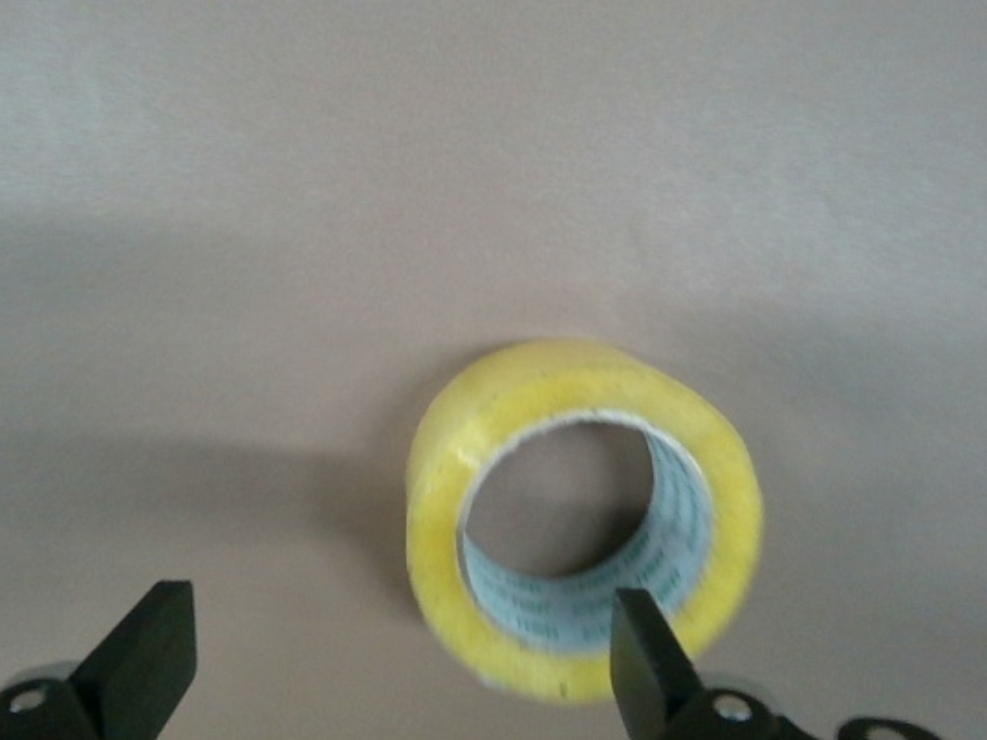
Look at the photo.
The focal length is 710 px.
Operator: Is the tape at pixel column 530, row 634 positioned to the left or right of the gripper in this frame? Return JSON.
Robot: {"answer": "right"}
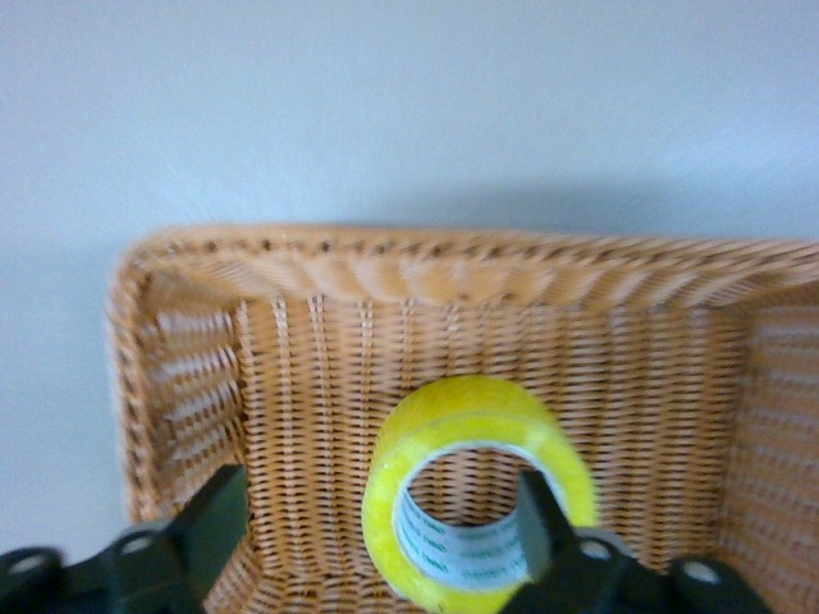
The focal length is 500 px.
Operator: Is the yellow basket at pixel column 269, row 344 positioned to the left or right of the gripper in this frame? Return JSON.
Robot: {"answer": "left"}
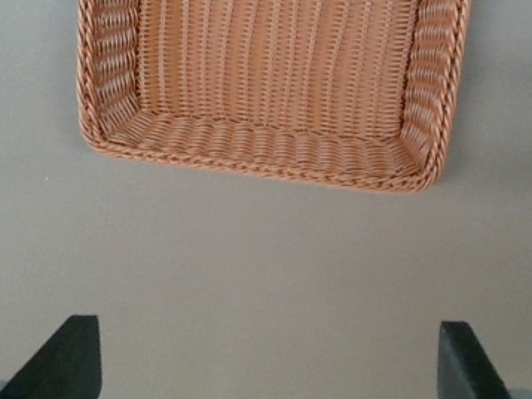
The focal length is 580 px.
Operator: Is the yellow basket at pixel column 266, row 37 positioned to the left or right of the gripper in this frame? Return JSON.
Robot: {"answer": "left"}
